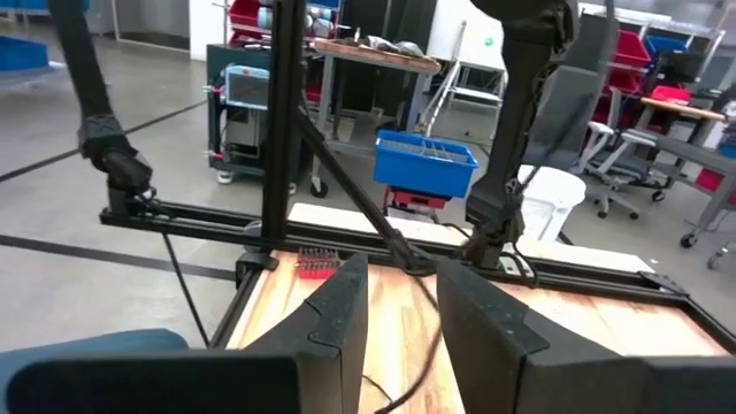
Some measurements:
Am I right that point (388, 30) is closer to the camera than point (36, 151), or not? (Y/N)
N
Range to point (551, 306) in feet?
1.9 feet, roughly.
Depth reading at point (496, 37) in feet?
The camera is 14.0 feet from point (496, 37).
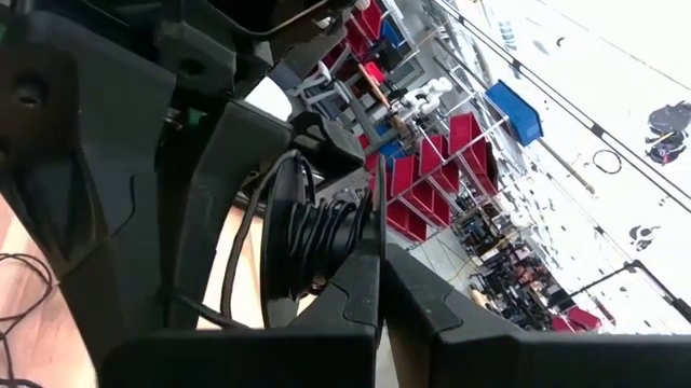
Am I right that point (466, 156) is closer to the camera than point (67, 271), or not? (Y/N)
N
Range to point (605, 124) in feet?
12.0 feet, roughly.
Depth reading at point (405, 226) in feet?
The camera is 11.9 feet from point (405, 226).
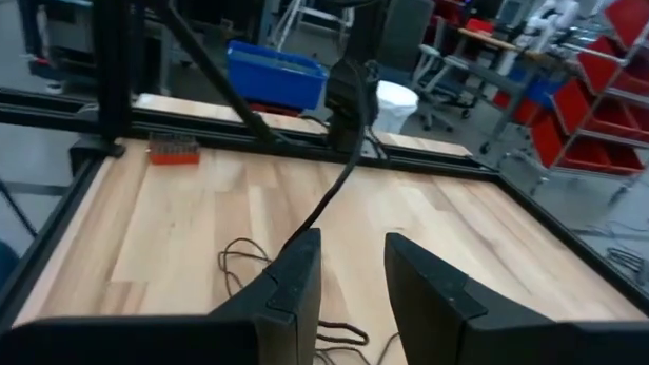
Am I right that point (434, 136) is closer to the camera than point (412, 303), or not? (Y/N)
N
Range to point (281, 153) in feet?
1.9 feet, roughly.
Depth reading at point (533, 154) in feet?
The camera is 9.9 feet from point (533, 154).
